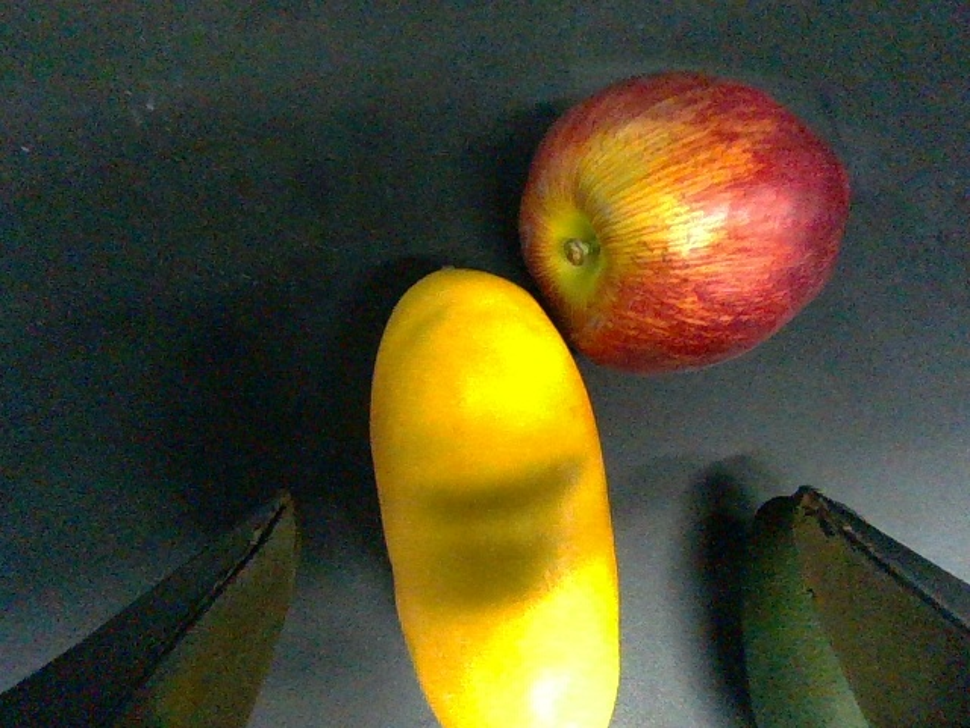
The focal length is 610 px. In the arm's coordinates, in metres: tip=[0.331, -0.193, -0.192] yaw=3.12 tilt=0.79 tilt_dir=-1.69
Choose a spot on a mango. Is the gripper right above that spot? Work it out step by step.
Mango: pixel (493, 502)
Where the gripper would land: (513, 510)
Gap right in the picture ~ -0.004 m
Gap up in the picture ~ 0.001 m
Picture right, in the arm's axes = (cos(yaw), sin(yaw)) = (cos(3.12), sin(3.12)) = (-1.000, 0.022)
Picture up, in the arm's axes = (-sin(yaw), cos(yaw)) = (-0.022, -1.000)
Move = gap right * picture right + gap up * picture up = -0.004 * (-1.000, 0.022) + 0.001 * (-0.022, -1.000) = (0.004, -0.001) m
Target = tip + move = (0.331, -0.193) + (0.004, -0.001) = (0.335, -0.194) m
Distance to move = sqrt(0.004**2 + (-0.001)**2) = 0.004 m
Lined up (within 0.02 m)? 0.004 < 0.02, so yes
